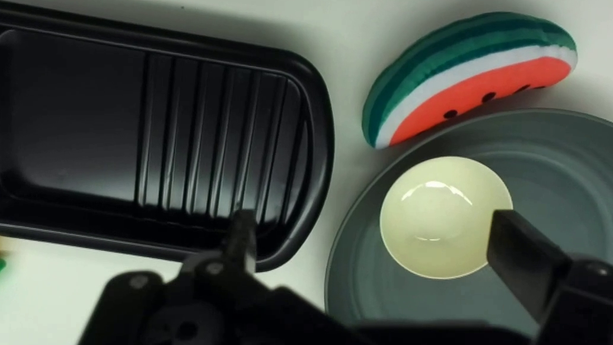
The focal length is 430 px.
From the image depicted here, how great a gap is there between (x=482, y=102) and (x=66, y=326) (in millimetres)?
353

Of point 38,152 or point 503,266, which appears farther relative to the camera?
point 38,152

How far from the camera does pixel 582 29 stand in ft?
0.931

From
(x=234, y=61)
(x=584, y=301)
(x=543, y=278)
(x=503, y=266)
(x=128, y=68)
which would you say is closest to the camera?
(x=584, y=301)

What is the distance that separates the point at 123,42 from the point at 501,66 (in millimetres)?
220

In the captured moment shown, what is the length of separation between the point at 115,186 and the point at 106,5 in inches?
4.96

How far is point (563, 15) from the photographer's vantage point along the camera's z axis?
281 millimetres

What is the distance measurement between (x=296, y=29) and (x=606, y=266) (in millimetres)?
220

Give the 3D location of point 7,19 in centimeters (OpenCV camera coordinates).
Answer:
(-18.1, -9.2, 25.4)

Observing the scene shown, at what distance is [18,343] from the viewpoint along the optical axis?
0.348 meters

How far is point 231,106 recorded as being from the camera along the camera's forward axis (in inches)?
11.84

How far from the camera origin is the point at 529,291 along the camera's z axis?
136 millimetres

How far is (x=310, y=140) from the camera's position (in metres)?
0.284

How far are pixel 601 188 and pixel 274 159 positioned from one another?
0.714ft

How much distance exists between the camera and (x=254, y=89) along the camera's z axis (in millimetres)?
297

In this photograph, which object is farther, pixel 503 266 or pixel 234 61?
pixel 234 61

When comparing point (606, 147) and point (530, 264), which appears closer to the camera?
point (530, 264)

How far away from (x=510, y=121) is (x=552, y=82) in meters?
0.031

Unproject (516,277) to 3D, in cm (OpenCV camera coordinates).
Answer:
(6.7, 3.4, 14.3)

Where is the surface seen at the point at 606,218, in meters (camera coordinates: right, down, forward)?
(0.201, 0.031, 0.303)

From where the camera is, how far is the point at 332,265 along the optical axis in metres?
0.312

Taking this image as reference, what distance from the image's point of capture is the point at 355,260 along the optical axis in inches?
12.51

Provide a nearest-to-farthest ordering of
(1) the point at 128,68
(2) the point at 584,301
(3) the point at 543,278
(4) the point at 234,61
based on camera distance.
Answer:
(2) the point at 584,301 < (3) the point at 543,278 < (4) the point at 234,61 < (1) the point at 128,68
